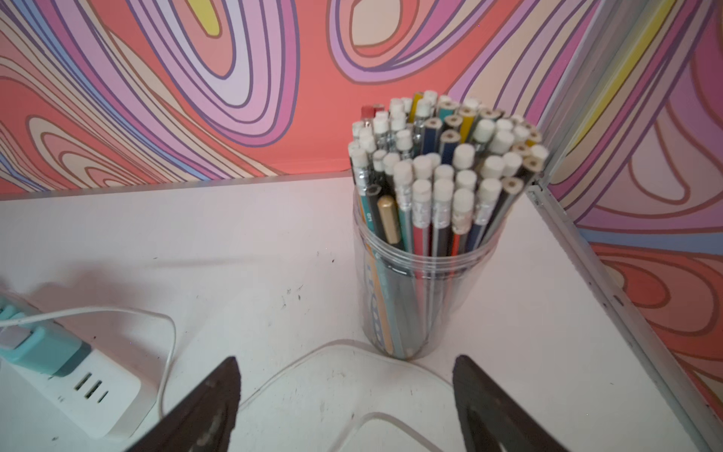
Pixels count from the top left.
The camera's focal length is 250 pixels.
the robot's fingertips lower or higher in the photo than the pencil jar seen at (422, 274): lower
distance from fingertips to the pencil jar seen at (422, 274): 2 in
